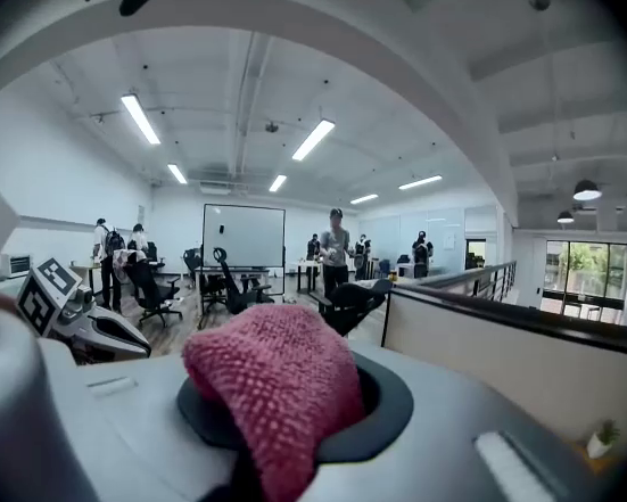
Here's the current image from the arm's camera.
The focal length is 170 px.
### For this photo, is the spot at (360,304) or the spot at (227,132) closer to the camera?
the spot at (360,304)

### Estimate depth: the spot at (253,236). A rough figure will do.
8ft

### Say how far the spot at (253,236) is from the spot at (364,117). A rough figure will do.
10ft

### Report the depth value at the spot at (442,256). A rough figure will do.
15ft

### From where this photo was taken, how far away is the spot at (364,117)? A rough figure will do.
10ft

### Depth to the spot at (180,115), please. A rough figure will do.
7ft

